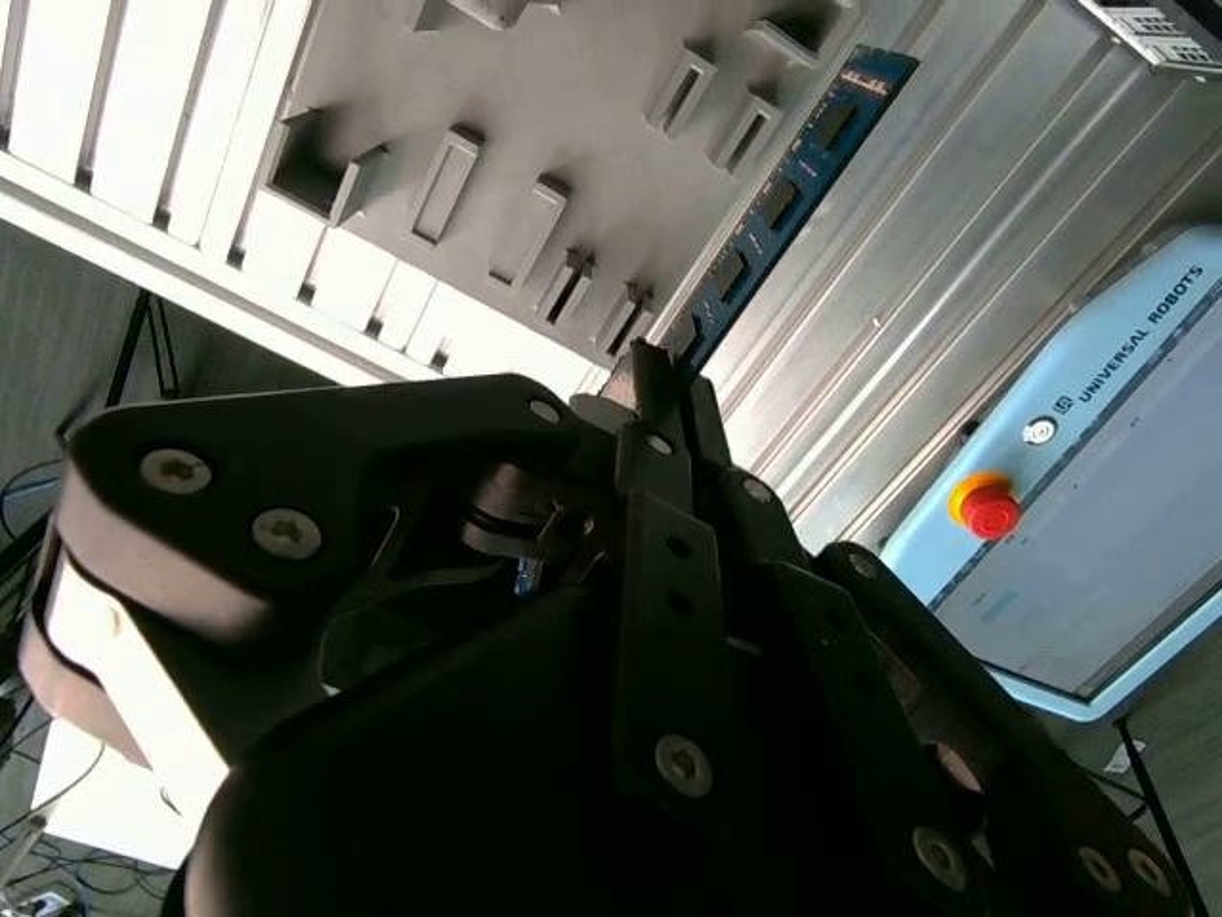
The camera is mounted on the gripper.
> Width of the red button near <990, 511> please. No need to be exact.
1 inch
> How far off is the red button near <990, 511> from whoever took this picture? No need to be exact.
16 inches
